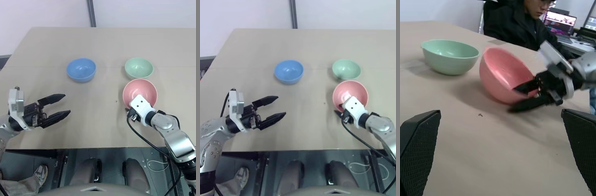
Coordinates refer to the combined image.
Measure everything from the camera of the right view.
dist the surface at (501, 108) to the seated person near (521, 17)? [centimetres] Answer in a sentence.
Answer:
Going straight from the surface at (501, 108) to the seated person near (521, 17) covers 80.1 cm.
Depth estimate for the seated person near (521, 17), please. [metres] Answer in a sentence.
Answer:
In camera coordinates, the seated person near (521, 17) has a depth of 0.989 m.
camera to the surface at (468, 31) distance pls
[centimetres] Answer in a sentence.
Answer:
Looking through the camera, the surface at (468, 31) is about 92.1 cm away.
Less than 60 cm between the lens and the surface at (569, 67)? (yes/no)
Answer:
yes
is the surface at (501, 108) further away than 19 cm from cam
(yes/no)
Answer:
yes
